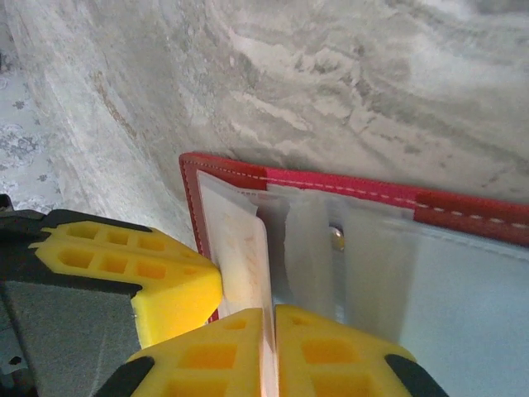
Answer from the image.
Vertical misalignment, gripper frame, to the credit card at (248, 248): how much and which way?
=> up: 1.4 centimetres
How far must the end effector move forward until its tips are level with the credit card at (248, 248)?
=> 1.6 centimetres
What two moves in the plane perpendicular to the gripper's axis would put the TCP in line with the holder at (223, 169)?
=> left: 1.6 centimetres and up: 3.3 centimetres
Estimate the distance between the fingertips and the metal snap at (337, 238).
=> 3.4 centimetres
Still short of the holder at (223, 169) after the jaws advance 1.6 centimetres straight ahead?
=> yes
